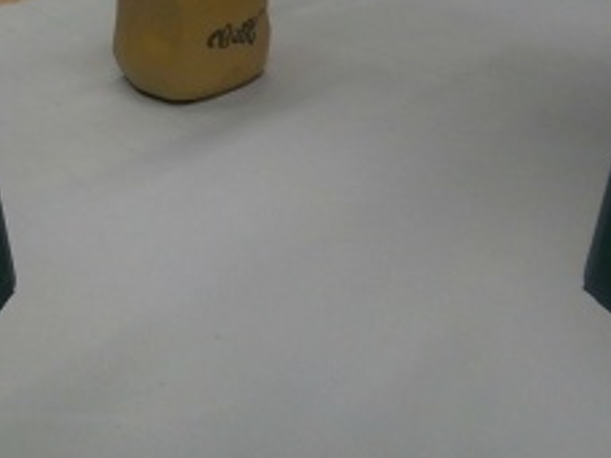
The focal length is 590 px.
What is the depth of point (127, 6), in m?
0.29
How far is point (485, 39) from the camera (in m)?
0.40
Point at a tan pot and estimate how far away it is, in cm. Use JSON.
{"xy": [192, 20], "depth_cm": 27.6}
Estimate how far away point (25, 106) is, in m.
0.29
